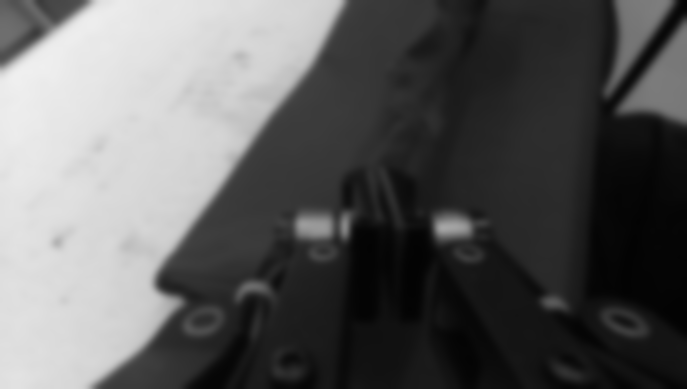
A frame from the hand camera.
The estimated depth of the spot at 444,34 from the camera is 19.5 cm.
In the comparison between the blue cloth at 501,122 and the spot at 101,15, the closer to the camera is the blue cloth at 501,122.
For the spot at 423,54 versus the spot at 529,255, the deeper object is the spot at 423,54.
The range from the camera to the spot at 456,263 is 7.2 cm.
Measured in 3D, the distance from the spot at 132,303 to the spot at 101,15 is 37.2 cm.
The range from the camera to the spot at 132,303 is 17.5 cm.
